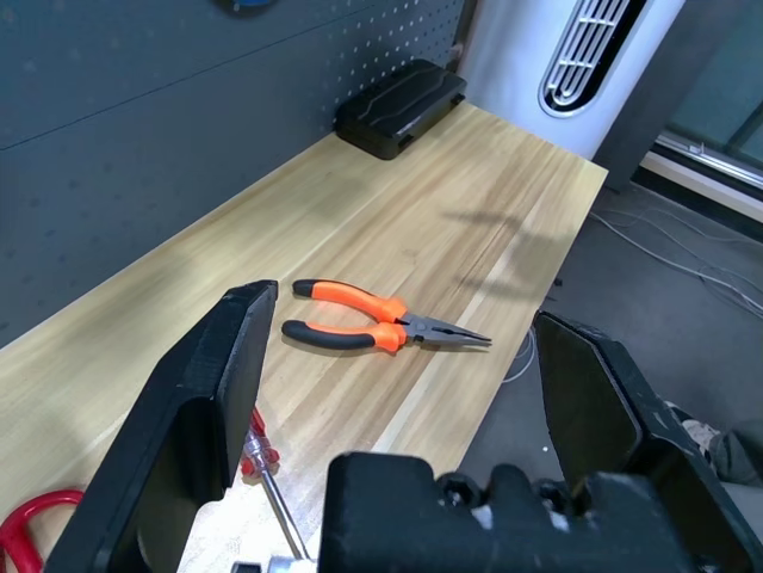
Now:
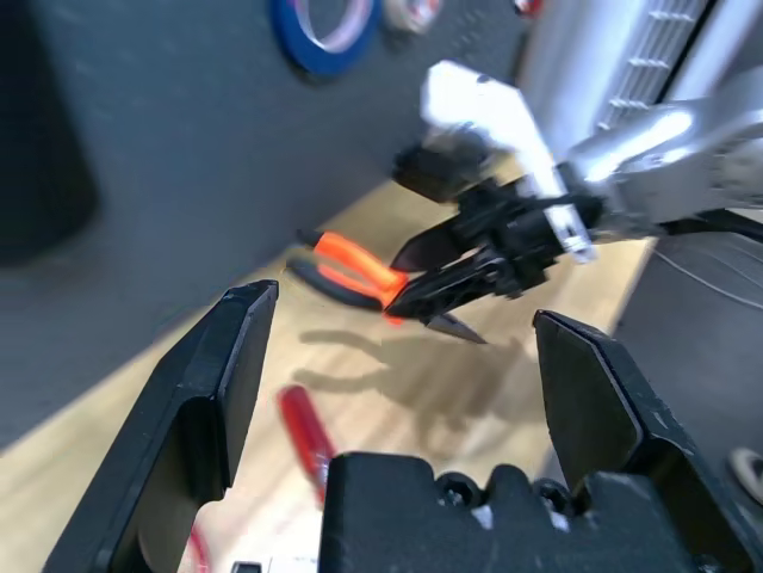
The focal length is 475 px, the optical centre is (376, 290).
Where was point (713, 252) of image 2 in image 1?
[647, 215]
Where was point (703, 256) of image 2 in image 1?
[638, 218]
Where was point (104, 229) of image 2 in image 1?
out of view
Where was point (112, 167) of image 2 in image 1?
out of view
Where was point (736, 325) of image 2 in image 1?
[664, 284]
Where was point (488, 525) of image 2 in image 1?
on the gripper
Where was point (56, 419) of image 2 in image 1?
out of view
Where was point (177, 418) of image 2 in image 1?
on the gripper
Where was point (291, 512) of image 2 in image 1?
hidden
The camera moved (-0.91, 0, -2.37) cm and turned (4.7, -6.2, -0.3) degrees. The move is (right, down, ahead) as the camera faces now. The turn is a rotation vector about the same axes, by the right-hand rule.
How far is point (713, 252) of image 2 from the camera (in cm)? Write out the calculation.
Same point in image 1: (647, 215)
Lens distortion: small
Without the rotation = (647, 215) rotated by (-4.7, 6.2, 0.3) degrees = (717, 252)
Parallax in x = 717 - 713 = 4 px, too small to triangulate
Estimated depth ~ 151.2 cm
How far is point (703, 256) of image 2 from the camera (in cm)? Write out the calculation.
Same point in image 1: (638, 218)
Lens distortion: small
Without the rotation = (638, 218) rotated by (-4.7, 6.2, 0.3) degrees = (707, 255)
Parallax in x = 707 - 703 = 4 px, too small to triangulate
Estimated depth ~ 150.5 cm
